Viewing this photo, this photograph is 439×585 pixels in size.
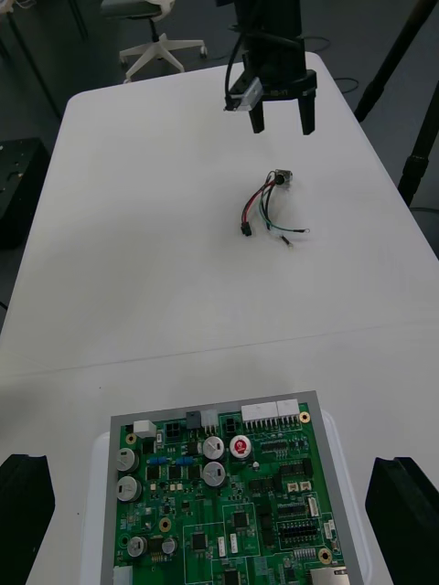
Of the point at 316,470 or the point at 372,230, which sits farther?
the point at 372,230

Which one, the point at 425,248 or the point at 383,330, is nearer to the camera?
the point at 383,330

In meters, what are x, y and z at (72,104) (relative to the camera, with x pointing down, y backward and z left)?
(-0.545, -1.025, 0.408)

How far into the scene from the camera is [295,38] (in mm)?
469

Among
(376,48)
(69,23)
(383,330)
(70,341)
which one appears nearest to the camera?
(383,330)

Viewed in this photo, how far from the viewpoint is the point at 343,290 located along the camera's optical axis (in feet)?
1.780

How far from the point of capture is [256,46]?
0.480m

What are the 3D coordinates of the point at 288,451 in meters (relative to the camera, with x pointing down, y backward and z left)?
(0.135, -0.306, -0.063)

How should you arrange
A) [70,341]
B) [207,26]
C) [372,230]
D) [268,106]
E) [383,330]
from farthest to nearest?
[207,26]
[268,106]
[372,230]
[70,341]
[383,330]

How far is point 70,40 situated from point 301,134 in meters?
3.582

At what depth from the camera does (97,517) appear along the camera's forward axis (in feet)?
1.337

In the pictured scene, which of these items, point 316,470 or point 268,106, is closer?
point 316,470

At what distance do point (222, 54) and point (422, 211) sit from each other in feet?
6.780

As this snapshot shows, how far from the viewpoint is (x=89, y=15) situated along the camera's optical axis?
364.4 centimetres

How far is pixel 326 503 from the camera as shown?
0.281 meters

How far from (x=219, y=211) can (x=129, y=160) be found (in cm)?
29.1

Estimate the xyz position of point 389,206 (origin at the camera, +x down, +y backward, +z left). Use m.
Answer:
(-0.155, -0.632, -0.309)

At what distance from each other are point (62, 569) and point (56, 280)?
0.424 metres

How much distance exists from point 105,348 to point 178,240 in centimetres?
23.2

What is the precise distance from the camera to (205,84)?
3.237 feet

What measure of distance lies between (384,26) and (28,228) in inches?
120.44

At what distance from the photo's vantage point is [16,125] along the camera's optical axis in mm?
2561

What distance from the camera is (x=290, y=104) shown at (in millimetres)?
870
